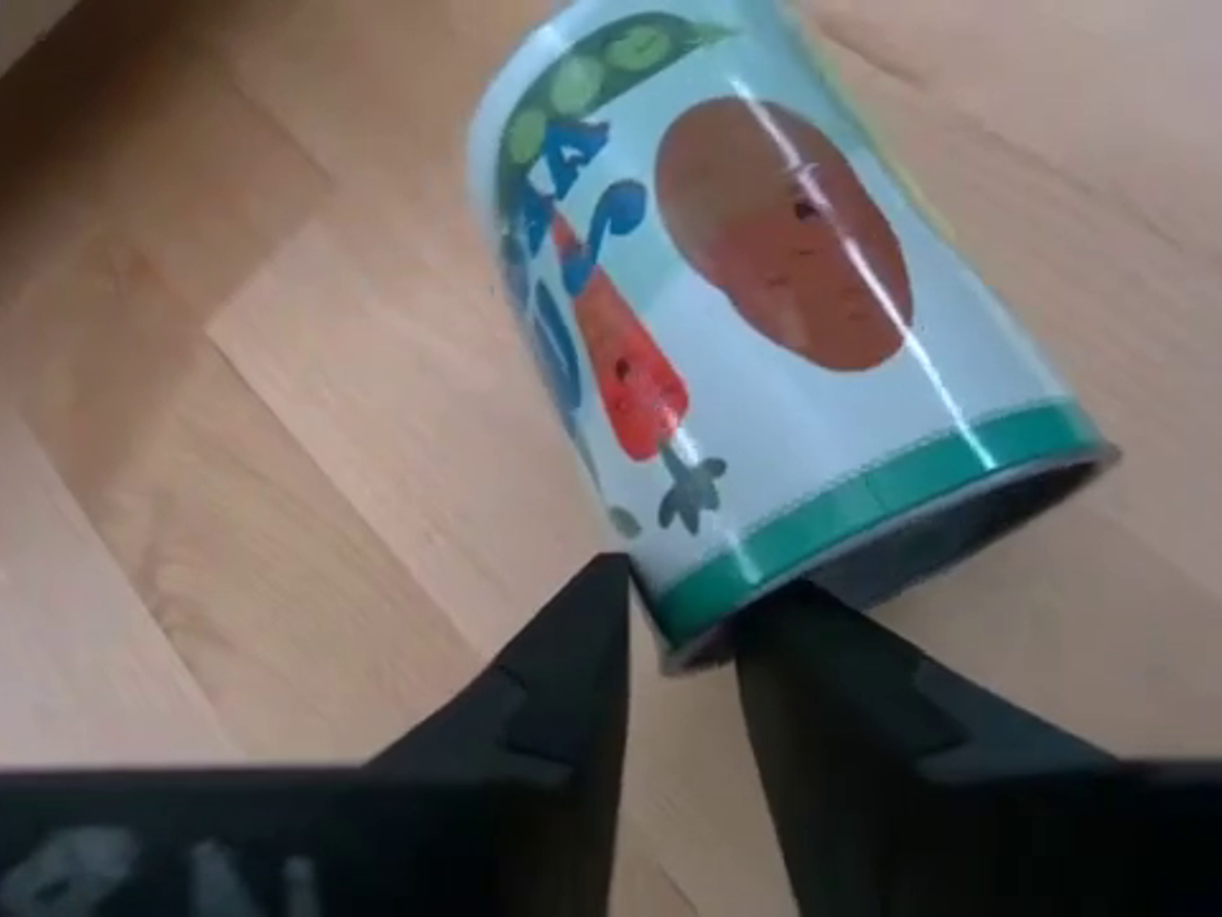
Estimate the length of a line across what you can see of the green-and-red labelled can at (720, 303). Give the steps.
Actual span ≈ 4.9 cm
Opposite edges: (546, 380), (922, 216)
Apparent span = sqrt((922 - 546)^2 + (380 - 216)^2) = 410 px
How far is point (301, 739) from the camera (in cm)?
15.8
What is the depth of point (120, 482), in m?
0.186
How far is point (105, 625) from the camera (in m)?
0.176
